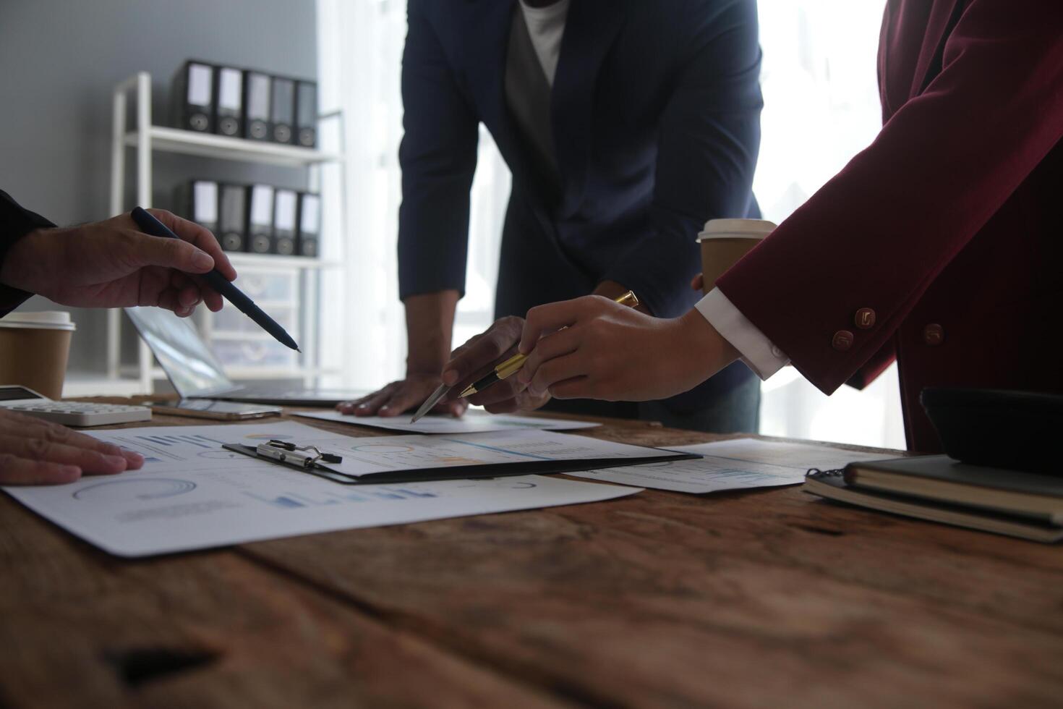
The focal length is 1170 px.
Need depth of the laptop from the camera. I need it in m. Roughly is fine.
1.11

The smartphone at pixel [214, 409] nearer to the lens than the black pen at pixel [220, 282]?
nope

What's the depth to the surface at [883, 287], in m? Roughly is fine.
0.63

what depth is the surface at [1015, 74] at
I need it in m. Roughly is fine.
0.61

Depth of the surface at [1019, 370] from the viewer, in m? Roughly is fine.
0.73

